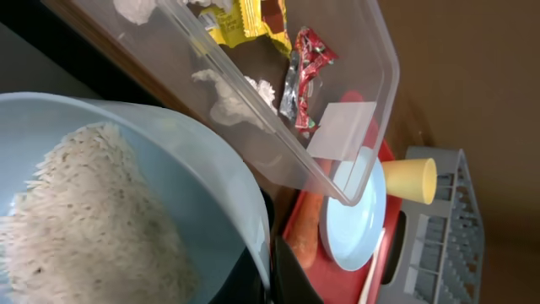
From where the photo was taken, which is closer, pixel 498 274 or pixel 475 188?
pixel 475 188

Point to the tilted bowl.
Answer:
(198, 165)

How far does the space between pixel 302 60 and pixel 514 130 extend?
0.564m

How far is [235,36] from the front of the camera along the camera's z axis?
0.786 feet

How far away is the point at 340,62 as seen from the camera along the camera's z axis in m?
0.327

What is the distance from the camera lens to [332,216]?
38.7 centimetres

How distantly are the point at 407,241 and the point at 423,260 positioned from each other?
0.041m

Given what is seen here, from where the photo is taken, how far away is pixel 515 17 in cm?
41.7

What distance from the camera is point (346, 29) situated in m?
0.292

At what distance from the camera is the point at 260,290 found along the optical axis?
2.54 inches

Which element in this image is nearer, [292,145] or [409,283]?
[292,145]

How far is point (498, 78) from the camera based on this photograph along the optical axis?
0.505 meters

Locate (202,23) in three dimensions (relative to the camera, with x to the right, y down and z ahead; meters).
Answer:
(-0.058, -0.110, 0.232)

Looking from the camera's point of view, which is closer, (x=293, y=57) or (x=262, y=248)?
(x=262, y=248)

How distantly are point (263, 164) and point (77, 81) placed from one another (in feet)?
0.539

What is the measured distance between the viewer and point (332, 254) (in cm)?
35.9

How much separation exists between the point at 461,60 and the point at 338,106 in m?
0.346

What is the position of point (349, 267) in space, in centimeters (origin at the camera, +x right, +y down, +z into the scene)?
(11.5, 16.5, 39.4)
